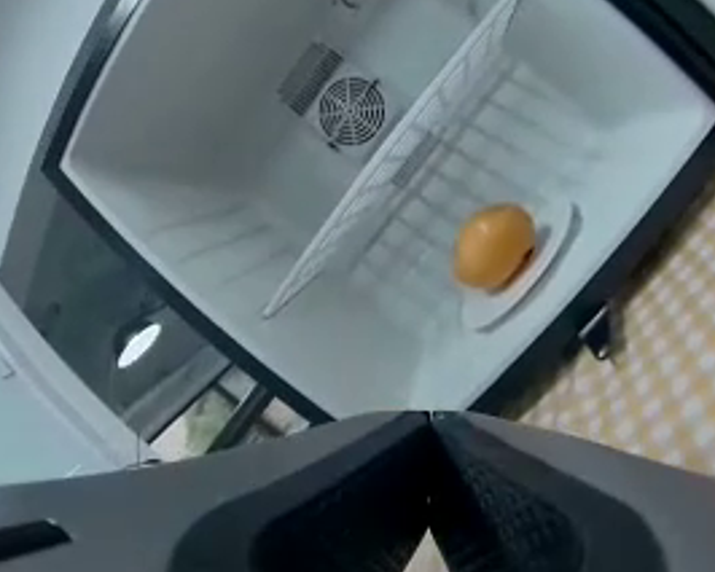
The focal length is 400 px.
**Tell me the distance between the camera and the orange food. Report lengths in inches. (Use NOT_FOUND if it's out of view.)**
Roughly 13.6 inches from the viewpoint.

